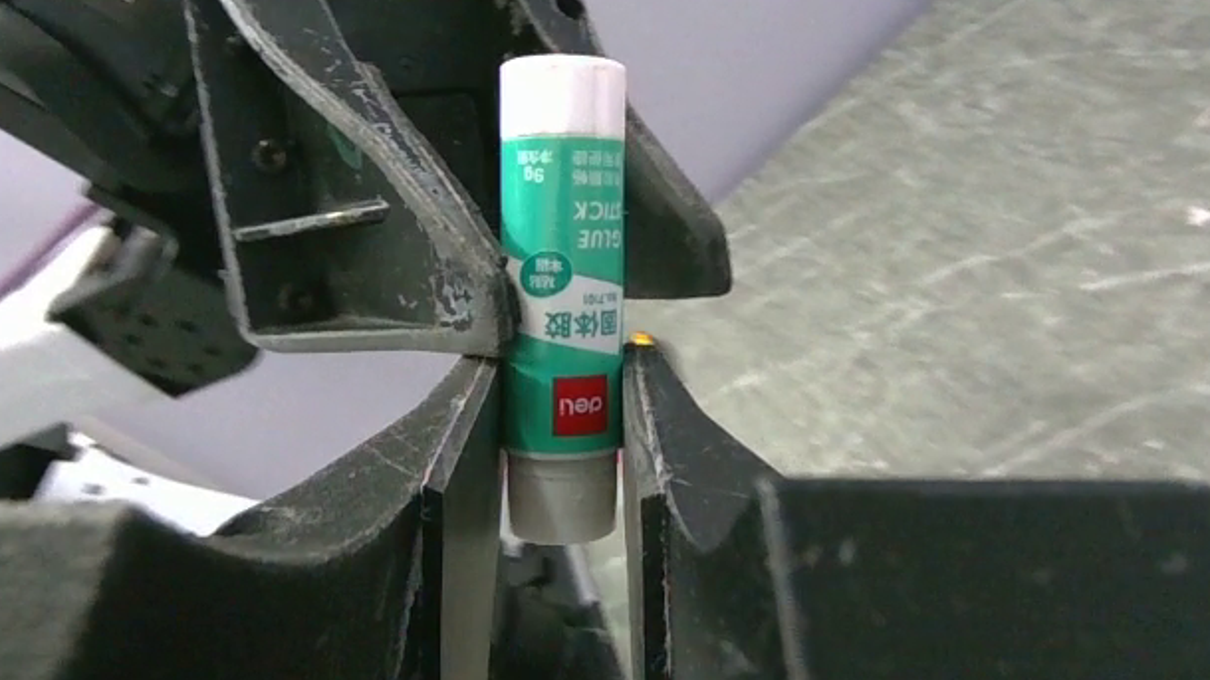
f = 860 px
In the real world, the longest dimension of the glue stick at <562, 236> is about 74 millimeters.
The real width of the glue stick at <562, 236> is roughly 16 millimeters.
